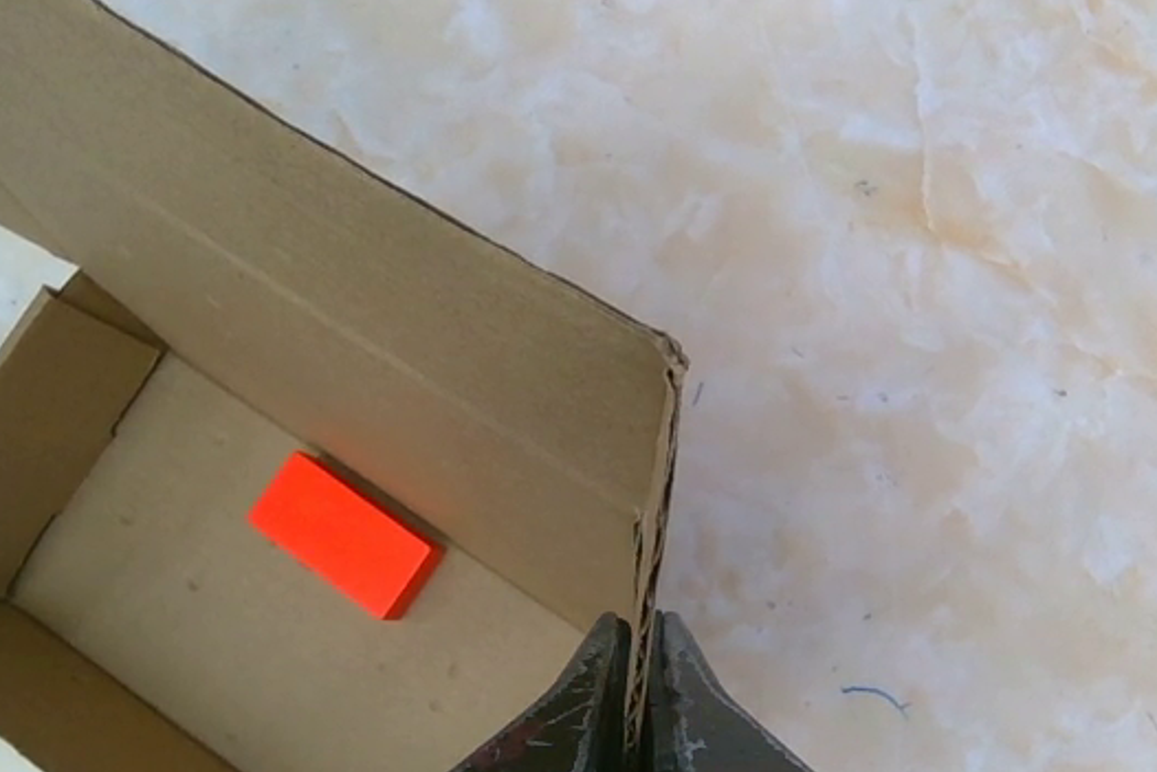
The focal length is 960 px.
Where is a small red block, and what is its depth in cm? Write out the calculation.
Position in the image: (320, 520)
Opposite edges: (270, 486), (417, 588)
Span in pixels = √((417 − 270)² + (588 − 486)²) = 179 px
Real span ≈ 5.1 cm
Distance from the camera = focal length × real span ÷ span in pixels = 960 × 5.1 ÷ 179 = 27.4 cm
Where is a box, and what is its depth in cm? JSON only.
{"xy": [273, 254], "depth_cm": 15.6}
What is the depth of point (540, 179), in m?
0.294
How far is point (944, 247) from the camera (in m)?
0.293
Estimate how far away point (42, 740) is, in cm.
23.6
